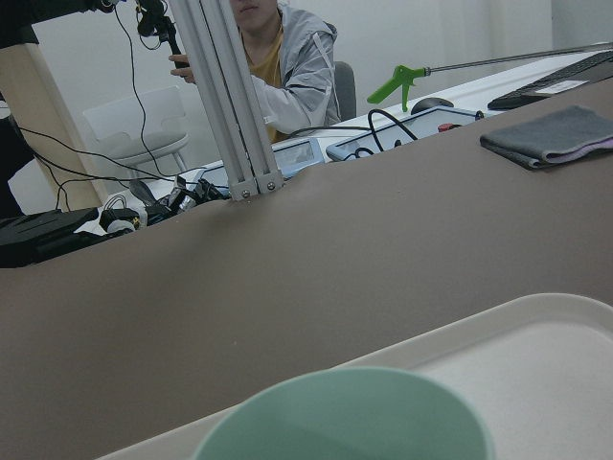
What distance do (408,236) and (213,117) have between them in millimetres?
272

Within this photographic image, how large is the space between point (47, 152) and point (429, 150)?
0.919m

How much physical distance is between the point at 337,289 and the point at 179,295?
143 mm

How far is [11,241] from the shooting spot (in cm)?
56.7

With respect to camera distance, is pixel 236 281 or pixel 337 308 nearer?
pixel 337 308

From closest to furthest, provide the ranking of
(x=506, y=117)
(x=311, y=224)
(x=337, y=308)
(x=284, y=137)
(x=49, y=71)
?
(x=337, y=308) → (x=311, y=224) → (x=506, y=117) → (x=49, y=71) → (x=284, y=137)

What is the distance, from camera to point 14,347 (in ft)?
1.234

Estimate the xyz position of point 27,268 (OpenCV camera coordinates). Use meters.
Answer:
(-0.338, 0.045, 0.537)

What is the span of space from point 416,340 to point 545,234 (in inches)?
6.22

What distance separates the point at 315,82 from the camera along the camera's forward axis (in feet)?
4.152

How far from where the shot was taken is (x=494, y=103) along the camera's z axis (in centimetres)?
99.5

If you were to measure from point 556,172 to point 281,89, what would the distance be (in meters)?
0.944

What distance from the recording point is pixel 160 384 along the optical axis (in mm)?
287

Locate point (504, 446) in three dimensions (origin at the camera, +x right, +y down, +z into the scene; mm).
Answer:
(85, 93, 191)

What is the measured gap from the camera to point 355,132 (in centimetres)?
109.3

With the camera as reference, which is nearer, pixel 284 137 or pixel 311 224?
pixel 311 224

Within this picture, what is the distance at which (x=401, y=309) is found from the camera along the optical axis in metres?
0.294

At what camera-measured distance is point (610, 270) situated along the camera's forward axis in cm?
27.7

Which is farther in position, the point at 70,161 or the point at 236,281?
the point at 70,161

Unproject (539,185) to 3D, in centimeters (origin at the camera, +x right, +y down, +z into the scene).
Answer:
(21.1, -4.2, 40.2)

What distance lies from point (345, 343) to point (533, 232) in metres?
0.173

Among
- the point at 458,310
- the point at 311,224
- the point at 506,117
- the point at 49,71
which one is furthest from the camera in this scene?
the point at 49,71

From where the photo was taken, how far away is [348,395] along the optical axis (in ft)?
0.584
